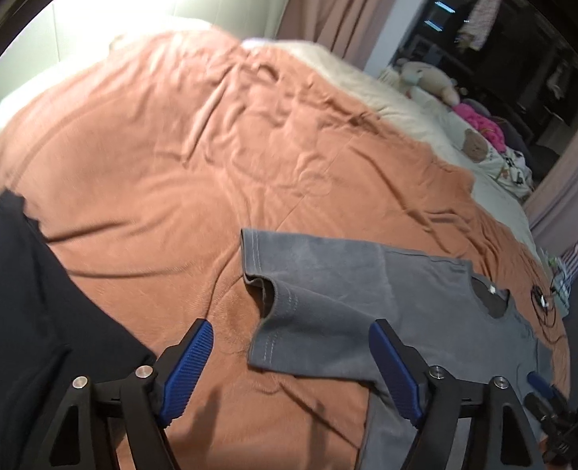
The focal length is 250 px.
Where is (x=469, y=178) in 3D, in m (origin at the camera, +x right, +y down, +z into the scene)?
(0.509, -0.172, 0.542)

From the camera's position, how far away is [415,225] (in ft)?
1.29

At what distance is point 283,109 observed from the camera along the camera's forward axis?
0.42m

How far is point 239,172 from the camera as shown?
342 millimetres

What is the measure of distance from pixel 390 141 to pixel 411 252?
363mm

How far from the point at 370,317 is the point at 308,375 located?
81 mm

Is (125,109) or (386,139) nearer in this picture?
(125,109)

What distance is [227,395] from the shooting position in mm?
160

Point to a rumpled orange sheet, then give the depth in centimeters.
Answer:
(191,146), 31.8 centimeters

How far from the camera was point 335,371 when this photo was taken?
0.19 meters

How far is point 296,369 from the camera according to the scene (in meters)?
0.18

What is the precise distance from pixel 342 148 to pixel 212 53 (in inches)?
12.57

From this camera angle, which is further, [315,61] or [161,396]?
[315,61]

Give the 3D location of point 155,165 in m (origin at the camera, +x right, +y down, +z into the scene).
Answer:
(-0.176, -0.095, 0.281)

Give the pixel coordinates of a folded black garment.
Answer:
(20, 330)

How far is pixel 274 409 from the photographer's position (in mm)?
163

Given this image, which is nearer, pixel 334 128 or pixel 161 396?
pixel 161 396

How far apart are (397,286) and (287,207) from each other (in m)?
0.18

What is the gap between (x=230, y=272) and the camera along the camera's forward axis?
0.778 ft
